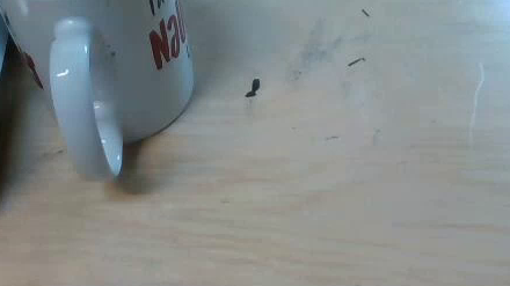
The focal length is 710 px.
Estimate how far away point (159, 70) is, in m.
0.33
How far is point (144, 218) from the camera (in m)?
0.33
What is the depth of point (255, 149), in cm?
34.8
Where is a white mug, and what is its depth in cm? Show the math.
Position in the image: (122, 46)
Endpoints: (29, 64), (187, 32)
Size in the image = sqrt((187 - 29)**2 + (64 - 32)**2) = 161 px
Real size ~ 7.5 cm
Distance from the camera = focal length * real size / size in the image = 710 * 7.5 / 161 = 33.1 cm
